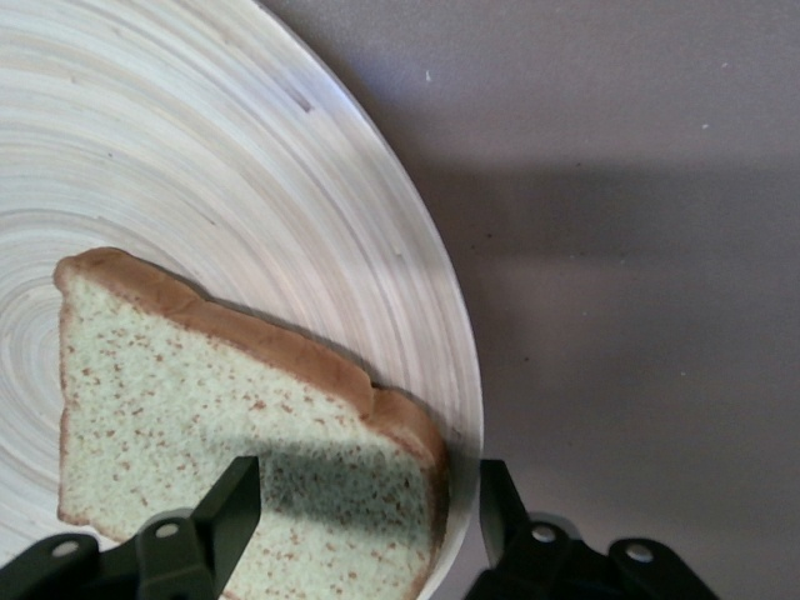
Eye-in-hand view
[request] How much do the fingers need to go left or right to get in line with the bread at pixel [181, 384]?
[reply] Roughly 62 millimetres left.
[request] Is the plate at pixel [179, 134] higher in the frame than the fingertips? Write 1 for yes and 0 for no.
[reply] 1.
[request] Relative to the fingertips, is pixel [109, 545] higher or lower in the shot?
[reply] In the shot, pixel [109, 545] appears lower than the fingertips.
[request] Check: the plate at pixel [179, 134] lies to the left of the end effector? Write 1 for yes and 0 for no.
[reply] 1
